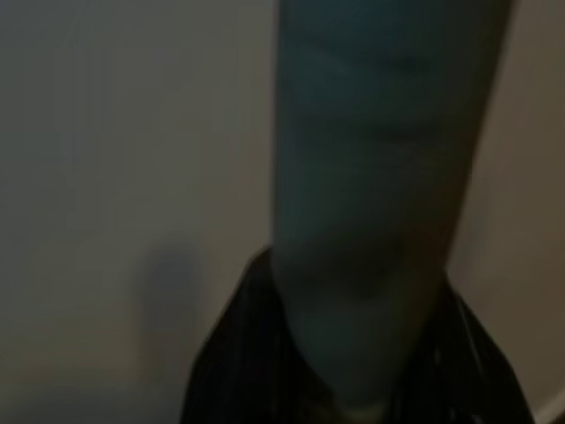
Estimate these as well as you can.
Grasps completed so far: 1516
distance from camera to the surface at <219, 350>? 6.9 centimeters
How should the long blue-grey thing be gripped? Gently but firmly, around its sides.
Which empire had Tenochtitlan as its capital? The Aztec Empire
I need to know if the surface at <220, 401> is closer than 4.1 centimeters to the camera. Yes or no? No
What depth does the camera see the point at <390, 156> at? 5.7 centimeters
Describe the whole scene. The photo is dim and blurry. A smooth, dull blue-grey shape comes down from the top and narrows towards the bottom, where there are dark shapes on either side of it. Behind it is a plain, pale surface with soft shadows.
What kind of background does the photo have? The background is a plain, pale surface in dim light.
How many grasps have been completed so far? 1516 grasps have been completed so far.
